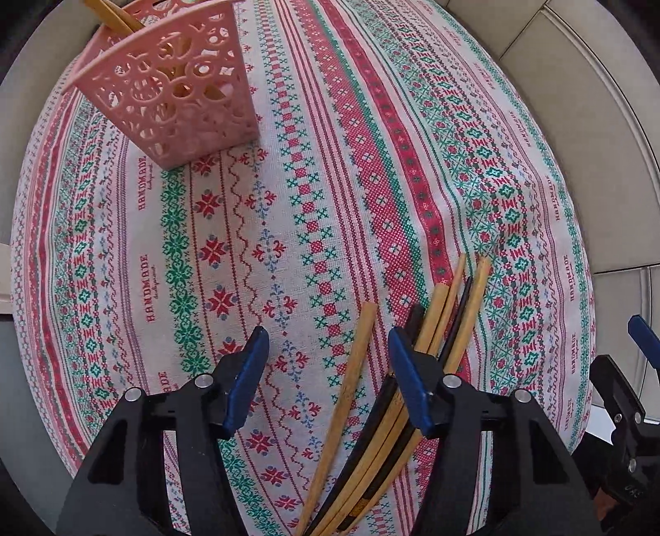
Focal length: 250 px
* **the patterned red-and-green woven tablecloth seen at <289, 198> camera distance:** 5.5 inches
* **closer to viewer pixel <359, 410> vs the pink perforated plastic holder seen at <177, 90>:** the pink perforated plastic holder seen at <177, 90>
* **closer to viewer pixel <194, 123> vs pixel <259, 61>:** pixel <194, 123>
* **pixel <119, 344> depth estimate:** 4.7 inches
